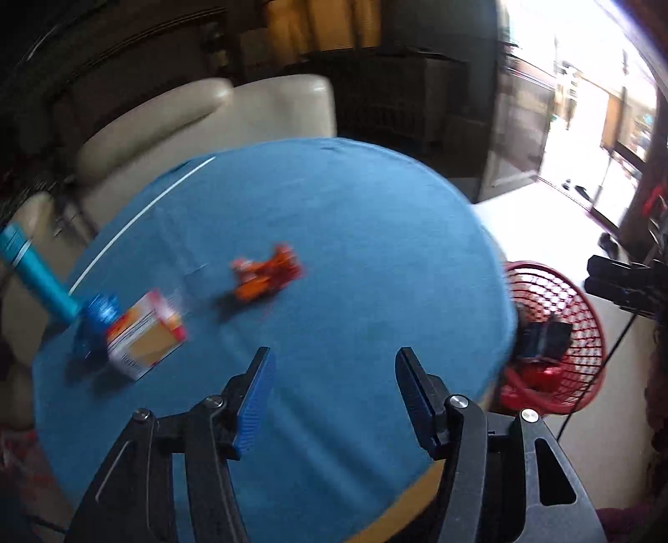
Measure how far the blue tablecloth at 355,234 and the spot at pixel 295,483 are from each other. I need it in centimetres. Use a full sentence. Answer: Taking depth into account, the blue tablecloth at 355,234 and the spot at pixel 295,483 are 28.1 cm apart.
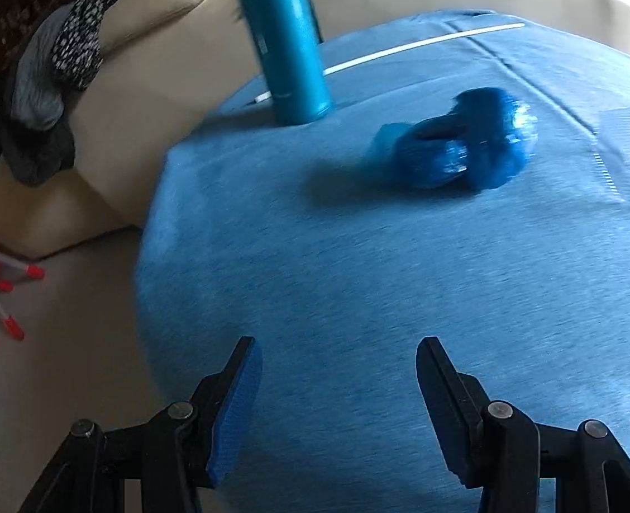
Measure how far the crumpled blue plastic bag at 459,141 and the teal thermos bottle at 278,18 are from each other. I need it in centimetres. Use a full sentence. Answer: Taking depth into account, the crumpled blue plastic bag at 459,141 and the teal thermos bottle at 278,18 are 19.8 cm apart.
